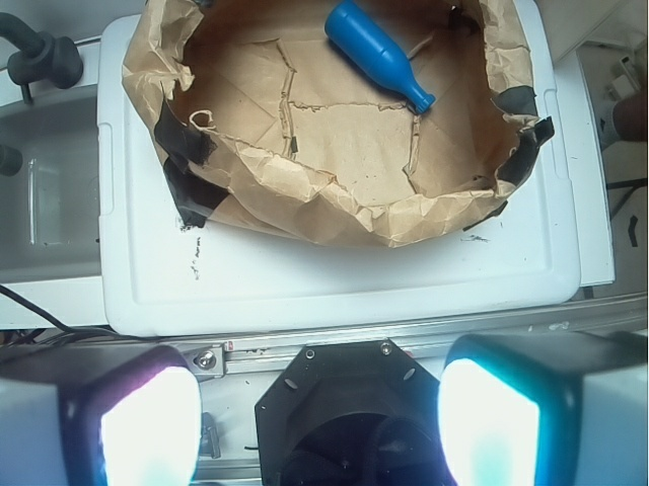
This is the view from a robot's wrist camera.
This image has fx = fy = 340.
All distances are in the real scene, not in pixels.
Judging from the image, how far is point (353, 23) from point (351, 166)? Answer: about 11.2 centimetres
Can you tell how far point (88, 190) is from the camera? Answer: about 29.8 centimetres
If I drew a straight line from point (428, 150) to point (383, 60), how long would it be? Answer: about 8.1 centimetres
